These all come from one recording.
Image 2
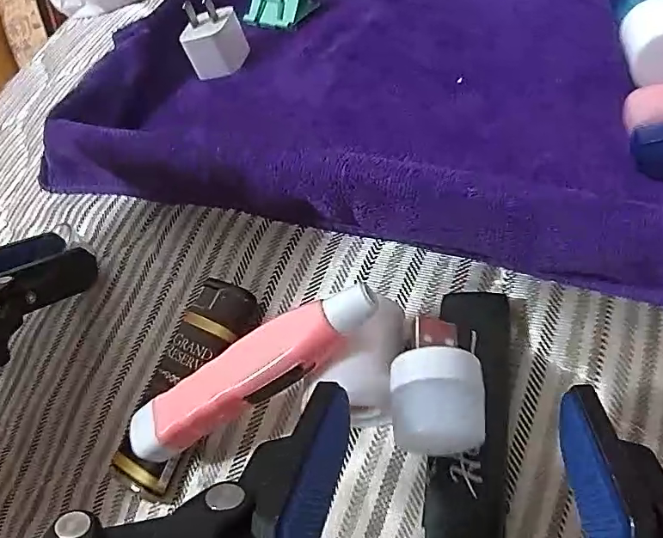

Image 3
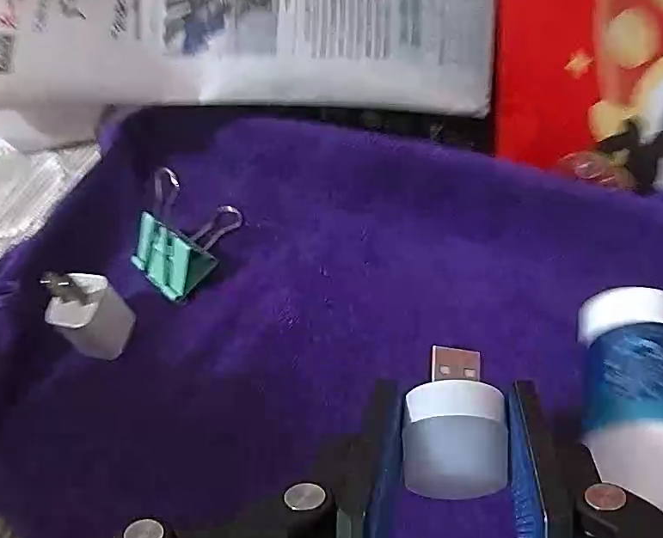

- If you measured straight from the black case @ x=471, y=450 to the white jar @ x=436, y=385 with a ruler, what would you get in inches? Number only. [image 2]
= 0.9
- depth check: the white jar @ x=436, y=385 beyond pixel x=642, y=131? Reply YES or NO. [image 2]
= NO
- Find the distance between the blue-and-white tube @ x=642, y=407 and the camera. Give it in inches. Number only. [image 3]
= 5.0
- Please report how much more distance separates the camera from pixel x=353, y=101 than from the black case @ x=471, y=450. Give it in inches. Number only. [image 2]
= 3.9
